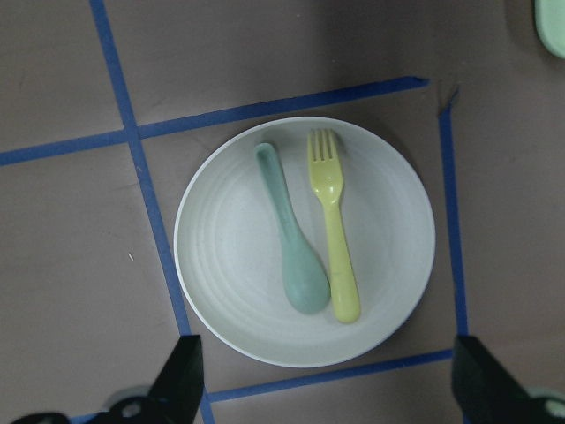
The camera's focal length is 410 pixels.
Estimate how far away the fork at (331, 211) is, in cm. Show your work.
True size ≈ 16.4 cm
Edge pixels: (318, 129), (350, 323)
Apparent size = √((350 - 318)² + (323 - 129)²) = 197 px
Depth = focal length · true size / apparent size = 410 · 16.4 / 197 = 34.1 cm
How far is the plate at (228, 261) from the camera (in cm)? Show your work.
True size ≈ 20.6 cm
Edge pixels: (174, 242), (434, 242)
Apparent size = 434 - 174 = 260 px
Depth = focal length · true size / apparent size = 410 · 20.6 / 260 = 32.5 cm
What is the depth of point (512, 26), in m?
0.311
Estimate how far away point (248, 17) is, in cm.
30.2
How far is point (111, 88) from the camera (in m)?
0.310
